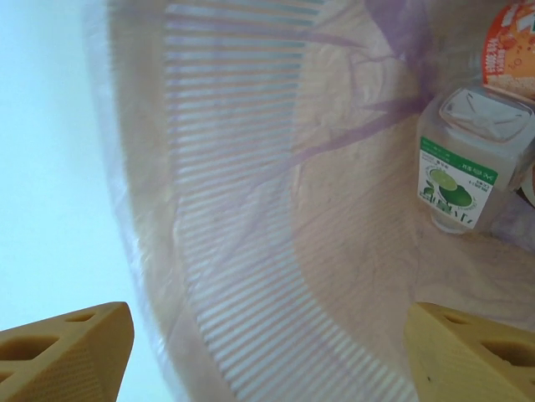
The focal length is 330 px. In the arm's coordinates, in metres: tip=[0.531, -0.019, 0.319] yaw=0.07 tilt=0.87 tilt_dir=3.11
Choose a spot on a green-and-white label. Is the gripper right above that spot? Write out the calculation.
Green-and-white label: at (456, 160)
Spot straight below the gripper: (501, 178)
Gap right in the image ~ -0.028 m
Gap up in the image ~ 0.007 m
Image right, in the arm's axes = (cos(yaw), sin(yaw)) = (cos(0.07), sin(0.07)) = (0.998, 0.070)
Image up, in the arm's axes = (-sin(yaw), cos(yaw)) = (-0.070, 0.998)
Move = gap right * image right + gap up * image up = -0.028 * (0.998, 0.070) + 0.007 * (-0.070, 0.998) = (-0.028, 0.005) m
New position = tip + move = (0.531, -0.019) + (-0.028, 0.005) = (0.503, -0.014) m
Length of the move = sqrt((-0.028)**2 + 0.005**2) = 0.028 m
Lined up (within 0.02 m)? 0.028 >= 0.02, so no
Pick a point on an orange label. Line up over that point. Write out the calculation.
Orange label: at (514, 43)
Spot straight below the gripper: (501, 178)
Gap right in the image ~ -0.012 m, after correcting for the viewing angle (in raw pixels, the point is right of the landing spot)
Gap up in the image ~ 0.078 m
Image right, in the arm's axes = (cos(yaw), sin(yaw)) = (cos(0.07), sin(0.07)) = (0.998, 0.070)
Image up, in the arm's axes = (-sin(yaw), cos(yaw)) = (-0.070, 0.998)
Move = gap right * image right + gap up * image up = -0.012 * (0.998, 0.070) + 0.078 * (-0.070, 0.998) = (-0.017, 0.077) m
New position = tip + move = (0.531, -0.019) + (-0.017, 0.077) = (0.514, 0.058) m
Length of the move = sqrt((-0.017)**2 + 0.077**2) = 0.079 m
Already lined up (within 0.02 m)? 0.079 >= 0.02, so no
